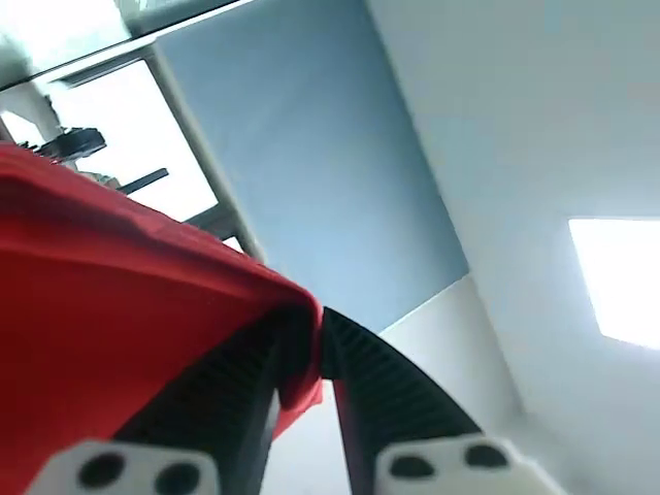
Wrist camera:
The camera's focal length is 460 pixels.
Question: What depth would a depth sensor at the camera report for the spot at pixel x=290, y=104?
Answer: Its depth is about 6 ft.

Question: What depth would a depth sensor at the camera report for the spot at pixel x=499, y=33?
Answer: Its depth is about 4 ft.

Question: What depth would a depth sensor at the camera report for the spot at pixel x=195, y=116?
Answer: Its depth is about 5 ft.

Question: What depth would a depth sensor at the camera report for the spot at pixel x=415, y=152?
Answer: Its depth is about 6 ft.

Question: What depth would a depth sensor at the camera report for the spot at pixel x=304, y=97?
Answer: Its depth is about 6 ft.

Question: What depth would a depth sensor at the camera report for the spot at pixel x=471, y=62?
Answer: Its depth is about 5 ft.

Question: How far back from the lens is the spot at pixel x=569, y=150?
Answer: Close to 5 ft.

